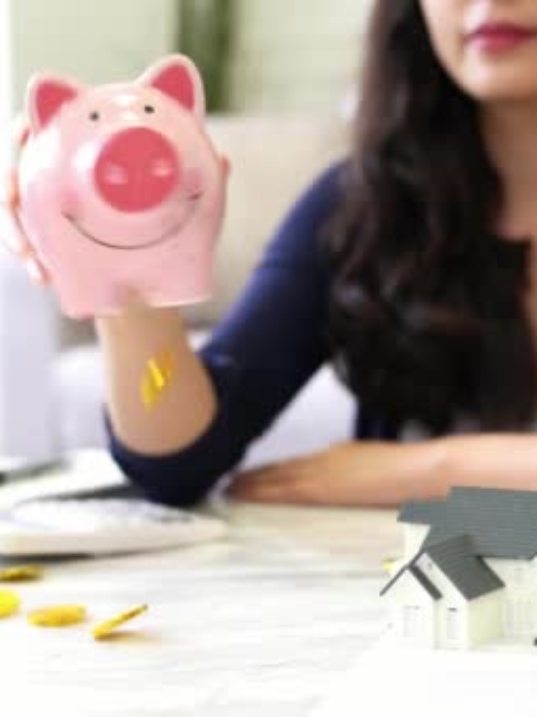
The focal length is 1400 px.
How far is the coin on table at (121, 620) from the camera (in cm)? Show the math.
Opposite edges: (91, 636), (148, 606)
Actual size ≈ 2.9 cm
Apparent size = sqrt((148 - 91)^2 + (636 - 606)^2) = 64 px
Depth = focal length * actual size / apparent size = 1400 * 2.9 / 64 = 63.4 cm
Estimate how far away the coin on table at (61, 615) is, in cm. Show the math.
Opposite edges: (27, 618), (87, 613)
Actual size ≈ 2.8 cm
Apparent size = sqrt((87 - 27)^2 + (618 - 613)^2) = 60 px
Depth = focal length * actual size / apparent size = 1400 * 2.8 / 60 = 65.3 cm
